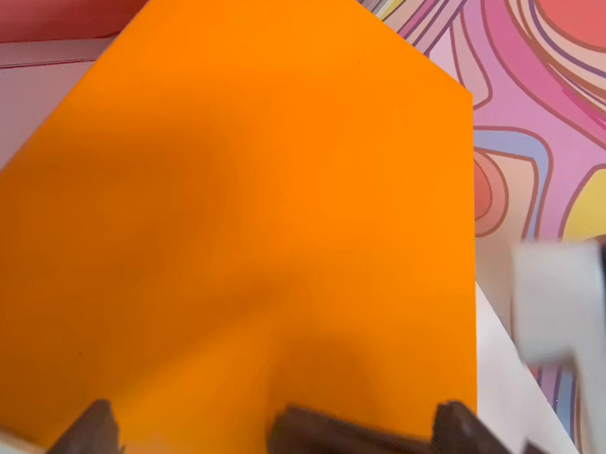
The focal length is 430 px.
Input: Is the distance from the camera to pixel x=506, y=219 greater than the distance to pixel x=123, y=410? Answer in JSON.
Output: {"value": true}
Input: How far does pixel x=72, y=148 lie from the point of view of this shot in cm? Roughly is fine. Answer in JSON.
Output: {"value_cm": 15}
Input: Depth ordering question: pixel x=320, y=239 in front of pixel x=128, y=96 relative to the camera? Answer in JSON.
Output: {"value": false}
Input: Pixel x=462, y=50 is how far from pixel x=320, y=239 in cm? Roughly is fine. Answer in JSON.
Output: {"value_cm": 37}
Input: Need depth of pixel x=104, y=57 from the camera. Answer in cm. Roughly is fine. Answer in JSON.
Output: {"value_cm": 17}
